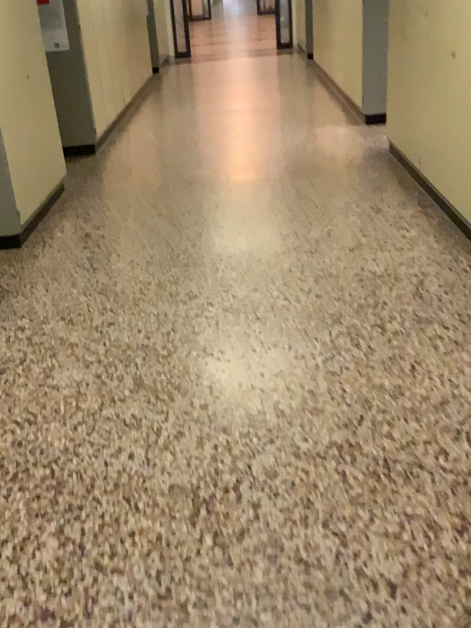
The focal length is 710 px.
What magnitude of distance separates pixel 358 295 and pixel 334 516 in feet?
5.15

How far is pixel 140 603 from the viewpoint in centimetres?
186

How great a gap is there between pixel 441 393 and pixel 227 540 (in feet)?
3.46

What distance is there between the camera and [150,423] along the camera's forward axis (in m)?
2.62

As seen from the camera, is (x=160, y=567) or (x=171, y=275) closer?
(x=160, y=567)

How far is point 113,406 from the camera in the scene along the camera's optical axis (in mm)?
2735

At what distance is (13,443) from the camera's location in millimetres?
2544

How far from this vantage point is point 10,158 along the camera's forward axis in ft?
13.9

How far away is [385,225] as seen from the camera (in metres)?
4.40

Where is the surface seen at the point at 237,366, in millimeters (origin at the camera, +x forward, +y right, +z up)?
(2956, 9, -216)

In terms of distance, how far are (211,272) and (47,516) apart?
1.95 metres

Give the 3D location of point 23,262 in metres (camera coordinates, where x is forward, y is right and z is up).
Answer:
(4.21, -1.27, 0.31)

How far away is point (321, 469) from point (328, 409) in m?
0.35

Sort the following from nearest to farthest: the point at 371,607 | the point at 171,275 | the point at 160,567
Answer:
the point at 371,607
the point at 160,567
the point at 171,275

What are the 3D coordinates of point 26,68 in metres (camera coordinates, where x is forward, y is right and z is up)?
(4.48, -1.35, 1.59)

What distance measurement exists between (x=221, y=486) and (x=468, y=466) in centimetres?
78

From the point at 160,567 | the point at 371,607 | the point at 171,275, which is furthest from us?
the point at 171,275

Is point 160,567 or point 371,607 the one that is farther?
point 160,567

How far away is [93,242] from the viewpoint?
4.45m

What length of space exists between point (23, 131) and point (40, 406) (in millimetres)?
2332

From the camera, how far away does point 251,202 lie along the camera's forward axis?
4.97 metres

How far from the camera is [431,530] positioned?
2.04 metres
